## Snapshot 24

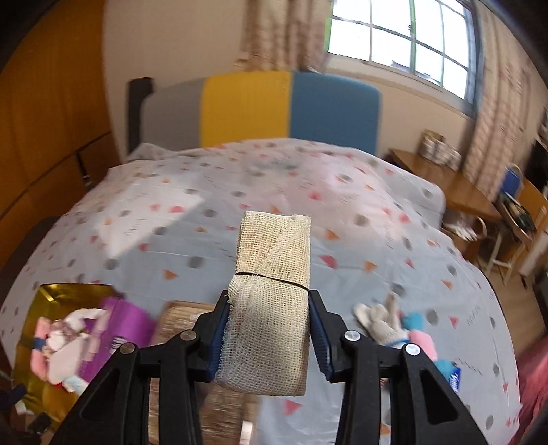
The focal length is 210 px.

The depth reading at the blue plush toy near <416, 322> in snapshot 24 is 24.7 centimeters.
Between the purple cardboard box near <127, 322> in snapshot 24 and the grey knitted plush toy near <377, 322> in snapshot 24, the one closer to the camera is the purple cardboard box.
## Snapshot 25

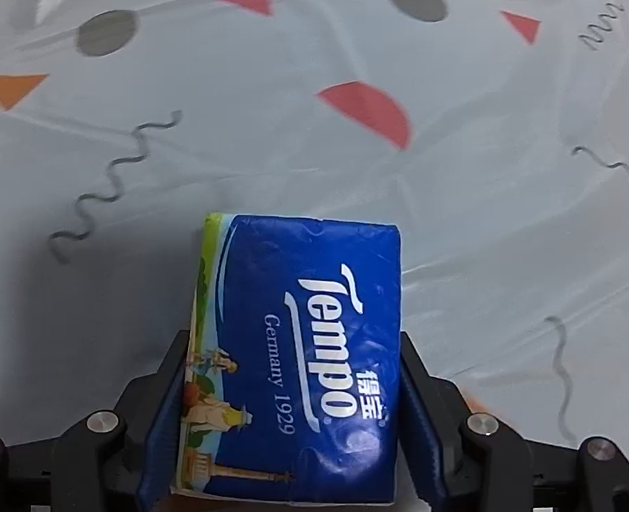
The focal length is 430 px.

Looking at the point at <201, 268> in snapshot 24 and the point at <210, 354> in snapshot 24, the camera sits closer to the point at <210, 354> in snapshot 24.
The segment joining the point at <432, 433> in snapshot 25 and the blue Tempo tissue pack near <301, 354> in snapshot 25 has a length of 3.4 centimeters.
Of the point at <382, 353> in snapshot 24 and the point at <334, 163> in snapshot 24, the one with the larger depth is the point at <334, 163> in snapshot 24.
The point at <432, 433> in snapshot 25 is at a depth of 8.0 centimeters.
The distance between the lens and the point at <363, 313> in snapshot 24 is 29.7 centimeters.
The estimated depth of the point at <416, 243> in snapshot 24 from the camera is 41.5 centimeters.
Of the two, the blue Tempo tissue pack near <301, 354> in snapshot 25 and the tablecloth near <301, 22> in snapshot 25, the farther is the tablecloth.
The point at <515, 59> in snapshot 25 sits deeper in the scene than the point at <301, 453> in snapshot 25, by 8.6 centimeters.
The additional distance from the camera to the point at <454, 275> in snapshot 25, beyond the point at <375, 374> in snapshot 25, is 4.0 centimeters.
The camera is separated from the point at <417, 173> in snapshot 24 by 70.5 centimeters.
